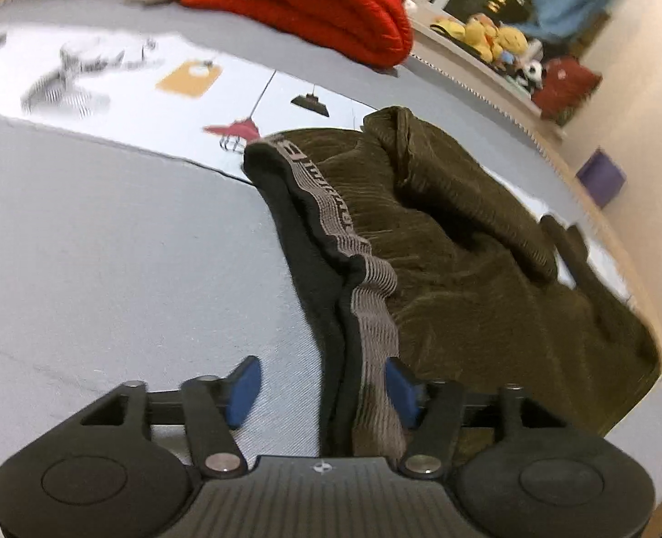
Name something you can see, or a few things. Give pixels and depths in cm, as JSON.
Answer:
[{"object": "striped grey waistband", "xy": [372, 296], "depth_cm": 22.9}]

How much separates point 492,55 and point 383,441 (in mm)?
1687

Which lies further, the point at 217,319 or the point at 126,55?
the point at 126,55

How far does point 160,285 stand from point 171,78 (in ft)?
1.051

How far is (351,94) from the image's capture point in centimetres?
55.7

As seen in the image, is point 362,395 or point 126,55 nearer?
point 362,395

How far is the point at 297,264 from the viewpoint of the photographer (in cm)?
24.7

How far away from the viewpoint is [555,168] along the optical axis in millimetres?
1152

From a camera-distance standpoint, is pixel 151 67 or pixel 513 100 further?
pixel 513 100

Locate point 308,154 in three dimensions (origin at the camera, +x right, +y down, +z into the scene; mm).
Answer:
(-21, -109, 308)

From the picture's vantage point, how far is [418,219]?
13.28 inches

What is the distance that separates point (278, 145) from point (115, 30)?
19.18 inches

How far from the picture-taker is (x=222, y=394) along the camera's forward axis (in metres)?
0.094

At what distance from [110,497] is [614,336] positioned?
66.2 cm

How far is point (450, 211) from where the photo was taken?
344 mm

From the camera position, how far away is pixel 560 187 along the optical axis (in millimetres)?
974

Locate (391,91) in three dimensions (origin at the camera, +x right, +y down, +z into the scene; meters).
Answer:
(0.137, -0.402, 0.682)

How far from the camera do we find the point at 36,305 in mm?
145
